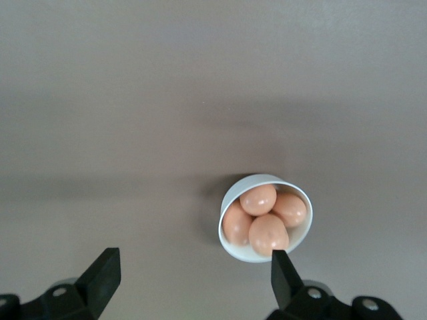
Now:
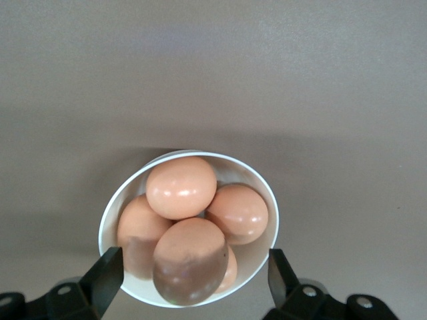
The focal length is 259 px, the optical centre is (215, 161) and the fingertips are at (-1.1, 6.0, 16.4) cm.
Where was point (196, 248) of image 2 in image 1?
[271, 230]
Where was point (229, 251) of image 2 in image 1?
[285, 230]
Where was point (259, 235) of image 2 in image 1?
[301, 222]
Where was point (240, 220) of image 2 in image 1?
[291, 214]
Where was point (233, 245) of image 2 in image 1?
[287, 227]
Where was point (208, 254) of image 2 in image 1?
[278, 232]
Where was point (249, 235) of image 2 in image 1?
[296, 222]
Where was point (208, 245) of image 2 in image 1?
[277, 228]
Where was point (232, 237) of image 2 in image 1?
[287, 223]
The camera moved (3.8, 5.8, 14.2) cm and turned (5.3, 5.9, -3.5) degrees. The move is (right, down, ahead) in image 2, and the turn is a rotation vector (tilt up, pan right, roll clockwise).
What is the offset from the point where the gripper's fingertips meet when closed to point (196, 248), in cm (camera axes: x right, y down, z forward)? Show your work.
In image 1: (271, 230)
Lens distortion: small
Corrected for the turn = (271, 230) rotated by (-5.3, -5.9, 3.5) degrees = (240, 258)
Shift in x = 240 - 196 = 44 px
Pixels from centre = 240 - 215 = 25 px
Depth = (focal length * move right - pixels from centre * move ahead) / shift = (259 * 3.8 - 25 * 14.2) / 44 = (984.2 - 355) / 44 = 629.2 / 44 = 14.3 cm
Right of the camera = (x - centre x) * depth / focal length = (196 - 215) * 14.3 / 259 = -1.0 cm
Down from the camera = (y - centre y) * depth / focal length = (248 - 161) * 14.3 / 259 = 4.8 cm
Offset = (right, down, depth) - fingertips = (-1.0, 4.8, 14.3) - (-1.1, 6.0, 16.4) = (0.1, -1.2, -2.1) cm
Between the fingers? maybe
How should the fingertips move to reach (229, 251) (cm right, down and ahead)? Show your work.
In image 1: (285, 230)
Lens distortion: small
Corrected for the turn = (285, 230) rotated by (-5.3, -5.9, 3.5) degrees = (254, 258)
Shift in x = 254 - 229 = 25 px
Pixels from centre = 254 - 215 = 39 px
Depth = (focal length * move right - pixels from centre * move ahead) / shift = (259 * 3.8 - 39 * 14.2) / 25 = (984.2 - 553.8) / 25 = 430.4 / 25 = 17.2 cm
Right of the camera = (x - centre x) * depth / focal length = (229 - 215) * 17.2 / 259 = 0.9 cm
Down from the camera = (y - centre y) * depth / focal length = (251 - 161) * 17.2 / 259 = 6.0 cm
Offset = (right, down, depth) - fingertips = (0.9, 6.0, 17.2) - (-1.1, 6.0, 16.4) = (2.0, 0.0, 0.8) cm
Between the fingers? maybe
